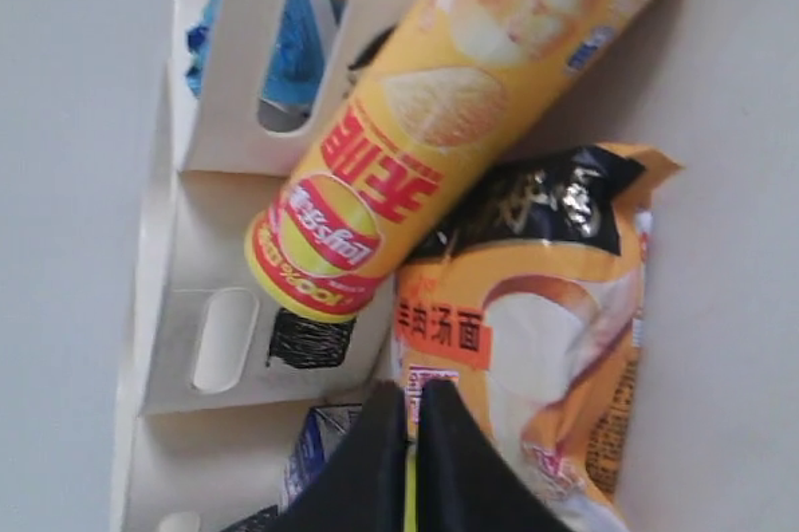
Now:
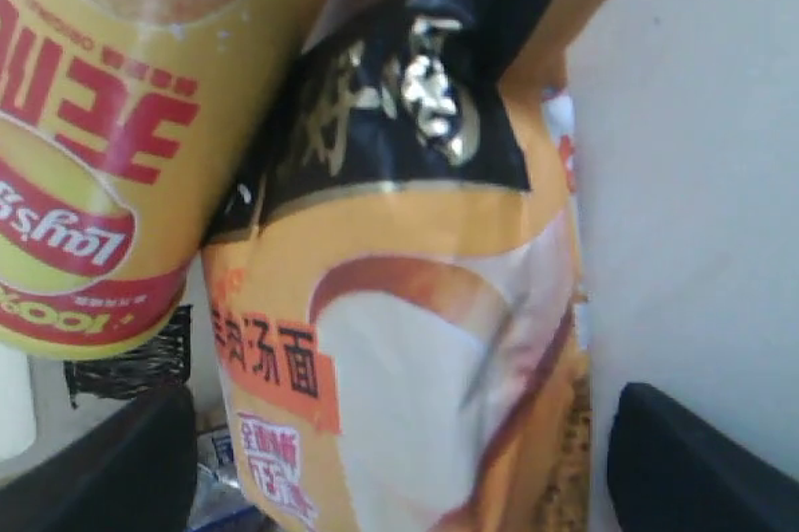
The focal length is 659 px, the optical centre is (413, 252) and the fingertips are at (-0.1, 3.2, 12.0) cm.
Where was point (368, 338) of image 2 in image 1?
[519, 313]
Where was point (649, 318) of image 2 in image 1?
[675, 330]
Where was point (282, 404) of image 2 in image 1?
[449, 356]
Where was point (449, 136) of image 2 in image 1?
[584, 223]
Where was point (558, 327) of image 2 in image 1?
[623, 327]
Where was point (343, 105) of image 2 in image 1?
[527, 199]
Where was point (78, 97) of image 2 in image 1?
[379, 173]
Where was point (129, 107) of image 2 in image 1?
[404, 183]
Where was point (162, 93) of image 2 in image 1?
[424, 178]
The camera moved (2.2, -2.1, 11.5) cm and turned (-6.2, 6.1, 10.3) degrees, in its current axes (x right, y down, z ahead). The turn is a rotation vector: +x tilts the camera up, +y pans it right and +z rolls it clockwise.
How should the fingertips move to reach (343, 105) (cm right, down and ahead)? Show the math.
Same point in image 1: (527, 199)
Lens distortion: small
Without the rotation = (527, 199) rotated by (6.2, -6.1, -10.3) degrees = (440, 114)
Disparity in x = 440 - 343 = 97 px
Pixels from centre = 440 - 413 = 27 px
Depth = (focal length × move right - pixels from centre × move ahead) / disparity = (659 × 2.2 - 27 × 11.5) / 97 = (1449.8 - 310.5) / 97 = 1139.3 / 97 = 11.7 cm
Right of the camera = (x - centre x) × depth / focal length = (343 - 413) × 11.7 / 659 = -1.2 cm
Down from the camera = (y - centre y) × depth / focal length = (105 - 252) × 11.7 / 659 = -2.6 cm
Offset = (right, down, depth) - fingertips = (-1.2, -2.6, 11.7) - (-0.1, 3.2, 12.0) = (-1.1, -5.8, -0.3) cm
Between the fingers? no
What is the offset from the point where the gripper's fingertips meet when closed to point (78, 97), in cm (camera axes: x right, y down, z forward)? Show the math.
Same point in image 1: (379, 173)
Lens distortion: small
Without the rotation = (379, 173) rotated by (6.2, -6.1, -10.3) degrees = (286, 112)
Disparity in x = 286 - 78 = 208 px
Pixels from centre = 286 - 413 = -127 px
Depth = (focal length × move right - pixels from centre × move ahead) / disparity = (659 × 2.2 - (-127) × 11.5) / 208 = (1449.8 - (-1460.5)) / 208 = 2910.3 / 208 = 14.0 cm
Right of the camera = (x - centre x) × depth / focal length = (78 - 413) × 14.0 / 659 = -7.1 cm
Down from the camera = (y - centre y) × depth / focal length = (97 - 252) × 14.0 / 659 = -3.3 cm
Offset = (right, down, depth) - fingertips = (-7.1, -3.3, 14.0) - (-0.1, 3.2, 12.0) = (-7.0, -6.5, 2.0) cm
Between the fingers? no
